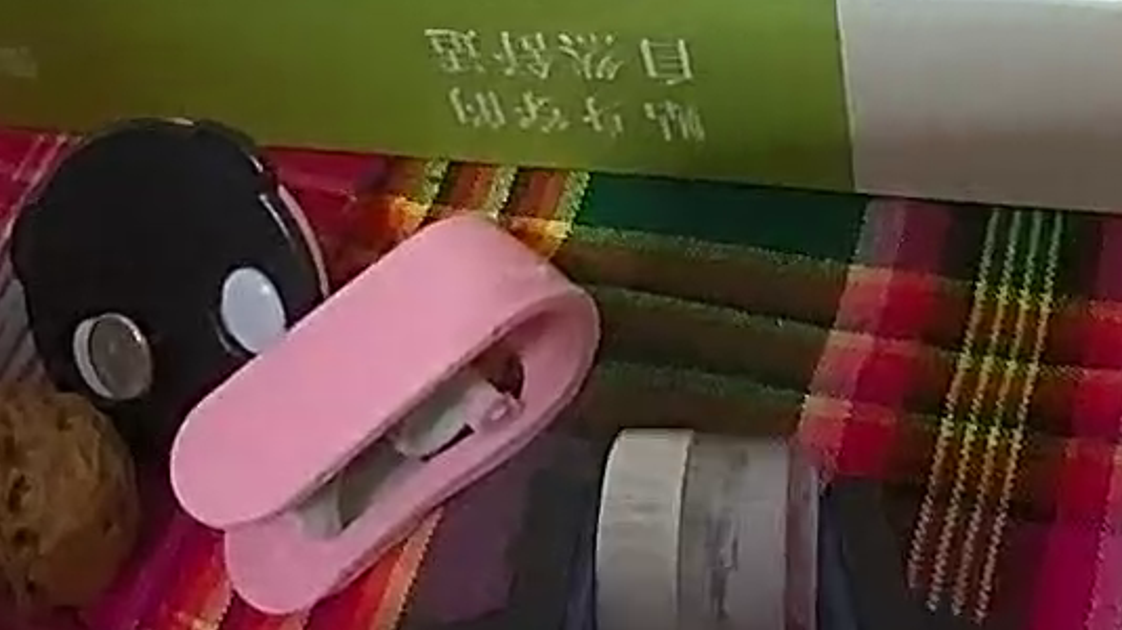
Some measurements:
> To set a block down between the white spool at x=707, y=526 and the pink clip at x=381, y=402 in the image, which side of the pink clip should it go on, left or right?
Right.
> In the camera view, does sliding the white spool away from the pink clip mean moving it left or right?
Right.
